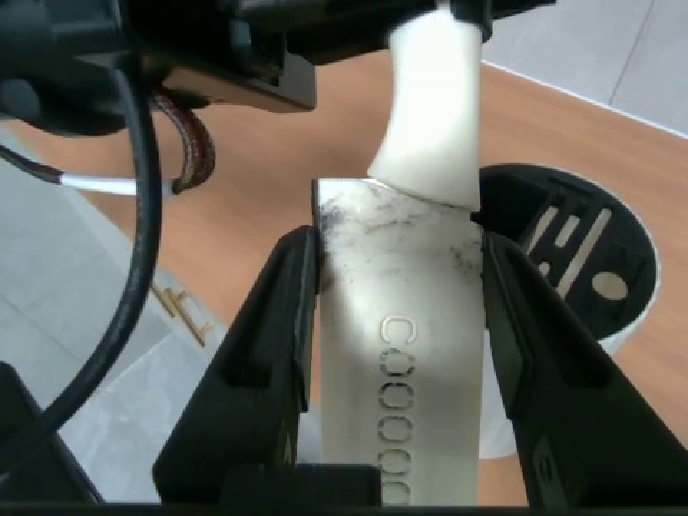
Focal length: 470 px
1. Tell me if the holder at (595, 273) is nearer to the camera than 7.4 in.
no
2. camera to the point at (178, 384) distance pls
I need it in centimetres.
133.1
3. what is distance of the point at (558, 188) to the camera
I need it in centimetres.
31.2
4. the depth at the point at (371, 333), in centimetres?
13.1
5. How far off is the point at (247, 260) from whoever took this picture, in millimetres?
573
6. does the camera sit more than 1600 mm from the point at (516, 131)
no
